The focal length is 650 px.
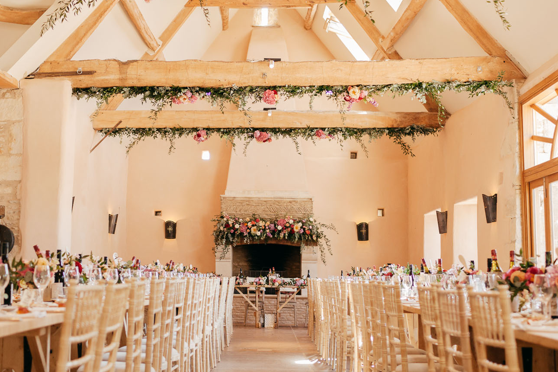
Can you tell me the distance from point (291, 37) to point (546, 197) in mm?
7911

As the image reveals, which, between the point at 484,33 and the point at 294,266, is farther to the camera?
the point at 294,266

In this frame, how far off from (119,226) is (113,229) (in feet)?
2.44

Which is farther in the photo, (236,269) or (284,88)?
(236,269)

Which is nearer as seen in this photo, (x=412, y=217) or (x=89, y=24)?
(x=89, y=24)

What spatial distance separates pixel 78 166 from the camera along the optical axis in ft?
33.8

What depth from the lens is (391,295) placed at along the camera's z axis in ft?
12.3

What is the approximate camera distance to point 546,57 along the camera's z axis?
289 inches

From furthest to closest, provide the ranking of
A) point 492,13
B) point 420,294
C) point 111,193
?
point 111,193
point 492,13
point 420,294

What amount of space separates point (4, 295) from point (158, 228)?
10.6 m

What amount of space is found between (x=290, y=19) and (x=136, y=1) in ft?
20.5

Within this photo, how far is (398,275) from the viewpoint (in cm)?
789

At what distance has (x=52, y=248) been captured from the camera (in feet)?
25.1

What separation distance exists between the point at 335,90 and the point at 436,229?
16.8ft

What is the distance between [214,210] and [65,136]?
6130mm

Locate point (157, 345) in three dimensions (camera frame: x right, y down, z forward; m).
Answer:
(-0.68, 0.89, 3.62)

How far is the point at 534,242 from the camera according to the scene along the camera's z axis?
7.86 m

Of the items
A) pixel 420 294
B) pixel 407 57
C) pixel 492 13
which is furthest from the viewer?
pixel 407 57

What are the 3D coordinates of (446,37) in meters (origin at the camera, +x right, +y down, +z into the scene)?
(2.19, -1.95, 8.64)

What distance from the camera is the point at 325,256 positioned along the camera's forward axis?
13722 millimetres

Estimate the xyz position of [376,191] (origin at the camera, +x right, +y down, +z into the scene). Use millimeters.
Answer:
(2041, 110, 13888)

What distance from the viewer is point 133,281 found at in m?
2.88

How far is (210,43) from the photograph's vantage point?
13.8 m
